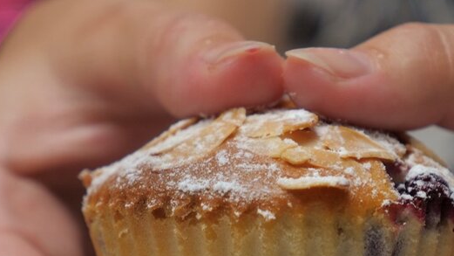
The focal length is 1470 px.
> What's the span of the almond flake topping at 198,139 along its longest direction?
About 1.8 centimeters.
